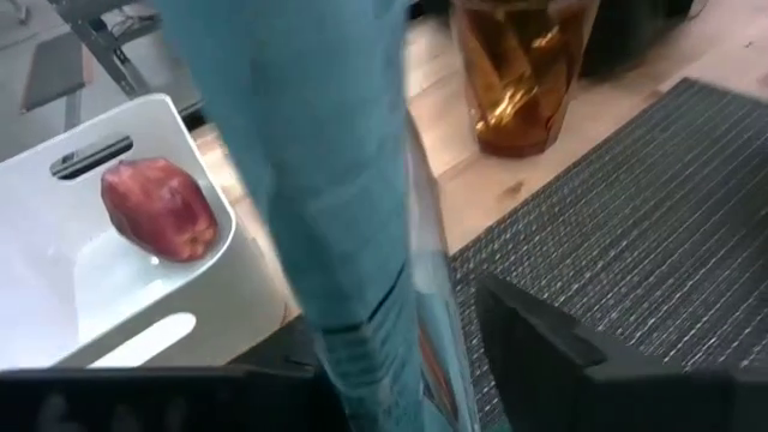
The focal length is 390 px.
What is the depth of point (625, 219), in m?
0.227
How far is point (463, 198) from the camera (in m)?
0.265
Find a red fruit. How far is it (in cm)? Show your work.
Position in the image: (159, 208)
Opposite edges: (132, 161), (186, 261)
Apparent size = sqrt((186 - 132)^2 + (261 - 161)^2) = 114 px
Real size: about 7.7 cm
Distance = focal length * real size / apparent size = 390 * 7.7 / 114 = 26.3 cm
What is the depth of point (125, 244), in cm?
30.1
